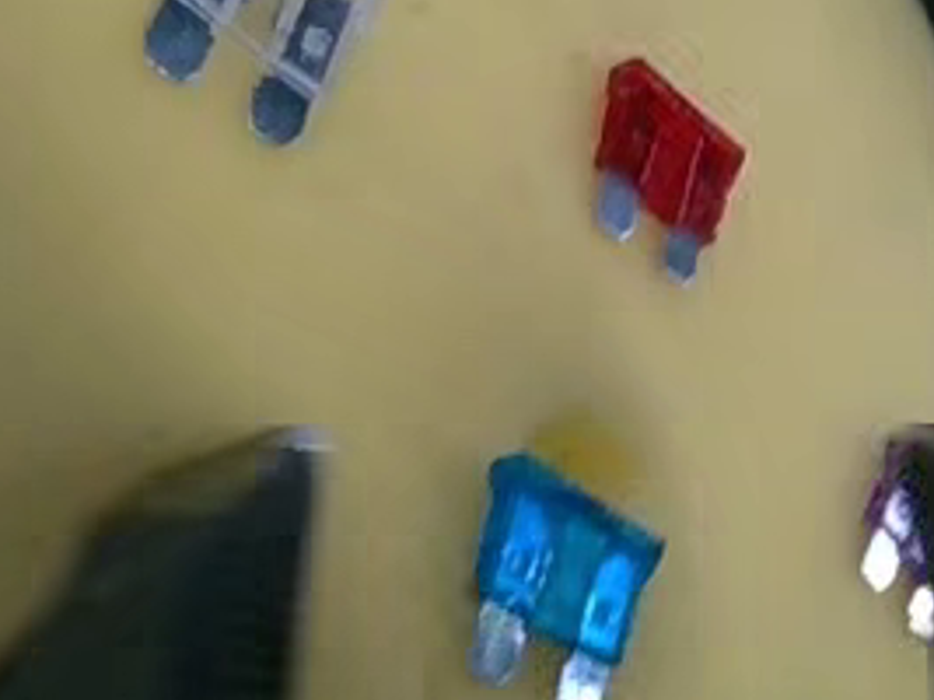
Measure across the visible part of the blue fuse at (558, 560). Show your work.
Real size ≈ 1.5 cm
Edges: (517, 672), (584, 492)
Size in the image = sqrt((584 - 517)^2 + (672 - 492)^2) = 192 px
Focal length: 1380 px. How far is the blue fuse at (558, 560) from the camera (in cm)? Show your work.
Depth = focal length * real size / size in the image = 1380 * 1.5 / 192 = 10.8 cm
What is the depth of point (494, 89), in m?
0.117
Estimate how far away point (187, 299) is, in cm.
9.7
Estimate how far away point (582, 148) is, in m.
0.125
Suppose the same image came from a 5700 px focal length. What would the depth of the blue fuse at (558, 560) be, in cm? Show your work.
Depth = focal length * real size / size in the image = 5700 * 1.5 / 192 = 44.5 cm
